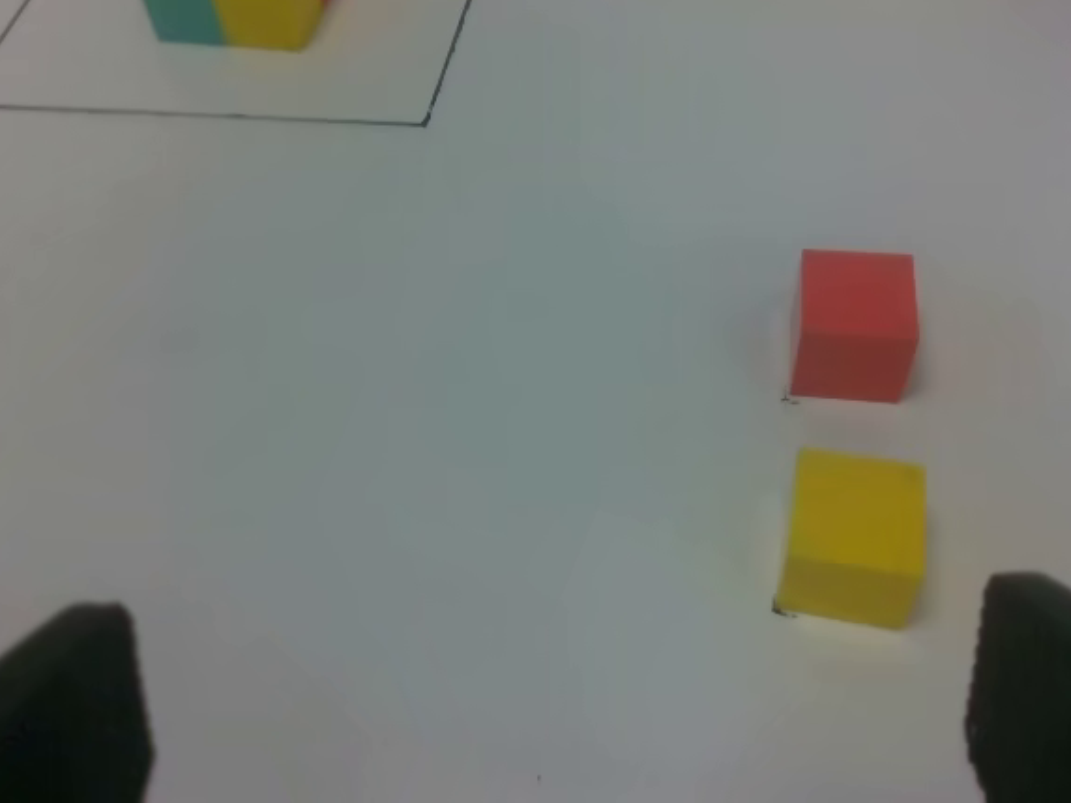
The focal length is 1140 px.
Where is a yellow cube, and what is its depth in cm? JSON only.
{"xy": [854, 568], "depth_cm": 35.0}
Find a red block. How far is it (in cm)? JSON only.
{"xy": [854, 315], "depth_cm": 40.8}
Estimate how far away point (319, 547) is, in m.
0.41
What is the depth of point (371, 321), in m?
0.48
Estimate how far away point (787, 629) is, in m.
0.38
